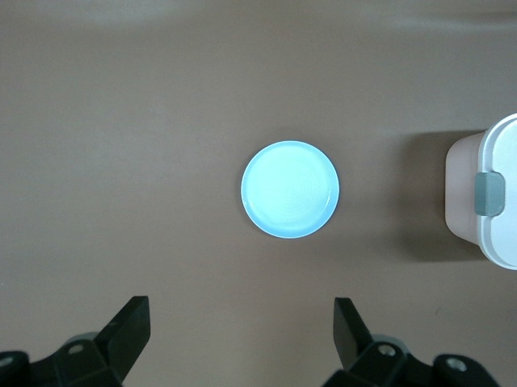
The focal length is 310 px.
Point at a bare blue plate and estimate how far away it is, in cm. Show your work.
Position in the image: (290, 189)
Opposite edges: (241, 189), (339, 189)
Size in pixels = 339 - 241 = 98 px
Real size ≈ 18.8 cm
Depth = focal length * real size / size in pixels = 310 * 18.8 / 98 = 59.5 cm
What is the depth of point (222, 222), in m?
0.617
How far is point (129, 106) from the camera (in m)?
0.598
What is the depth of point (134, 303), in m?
0.141
